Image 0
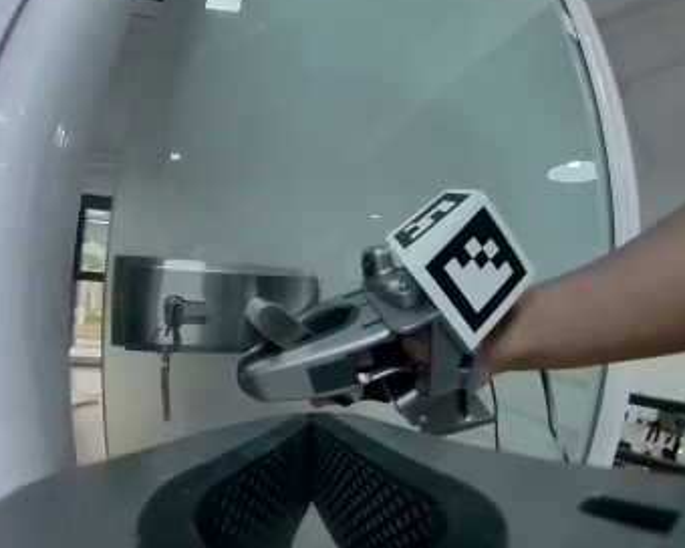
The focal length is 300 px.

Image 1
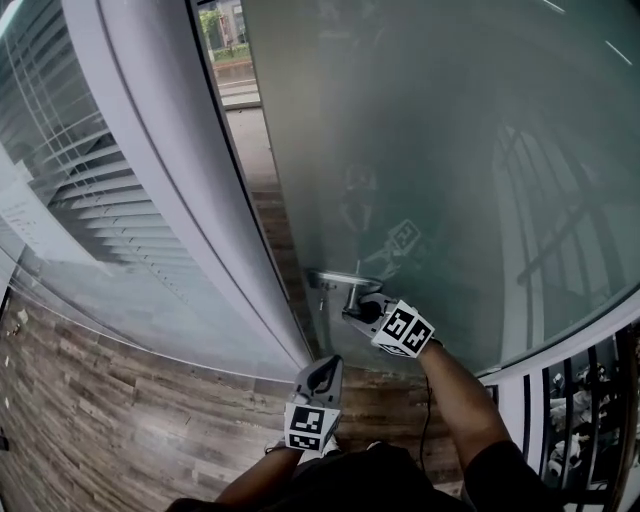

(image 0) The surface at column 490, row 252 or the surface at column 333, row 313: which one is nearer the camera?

the surface at column 490, row 252

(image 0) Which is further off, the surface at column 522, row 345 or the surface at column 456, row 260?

the surface at column 522, row 345

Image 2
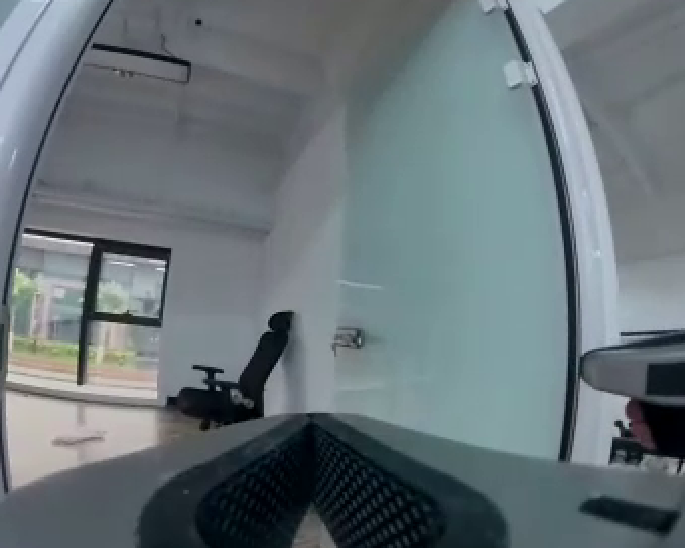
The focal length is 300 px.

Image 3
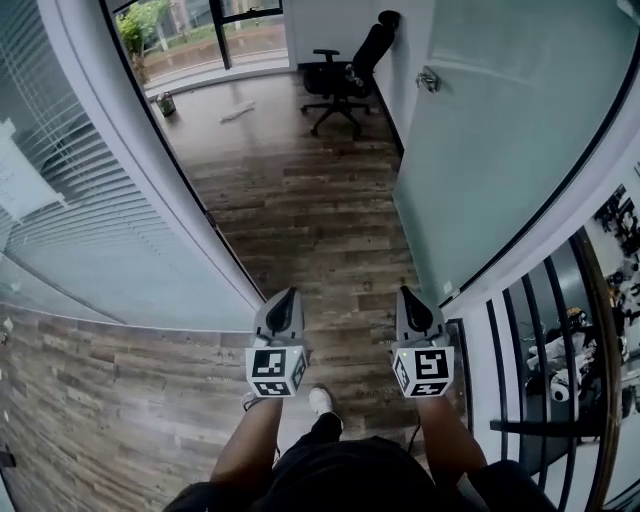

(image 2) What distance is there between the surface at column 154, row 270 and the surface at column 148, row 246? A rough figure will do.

approximately 13 inches

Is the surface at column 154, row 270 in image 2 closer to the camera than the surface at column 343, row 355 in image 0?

no

